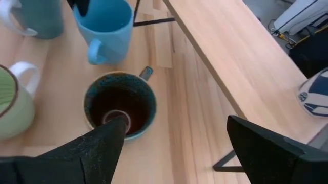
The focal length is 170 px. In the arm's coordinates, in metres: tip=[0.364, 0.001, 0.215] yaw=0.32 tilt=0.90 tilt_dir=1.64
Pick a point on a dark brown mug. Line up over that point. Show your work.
Dark brown mug: pixel (120, 104)
Spot straight below the gripper: (131, 160)
Offset right in the image ≈ -0.032 m
Offset up in the image ≈ 0.091 m
Image right, in the arm's axes = (cos(yaw), sin(yaw)) = (cos(0.32), sin(0.32)) = (0.949, 0.315)
Image up, in the arm's axes = (-sin(yaw), cos(yaw)) = (-0.315, 0.949)
Move = offset right × image right + offset up × image up = -0.032 × (0.949, 0.315) + 0.091 × (-0.315, 0.949) = (-0.059, 0.076) m
Goal = tip + move = (0.364, 0.001) + (-0.059, 0.076) = (0.305, 0.077) m
Length of the move = √((-0.059)² + 0.076²) = 0.096 m
Lined up before moving (within 0.02 m)? 0.096 ≥ 0.02, so no
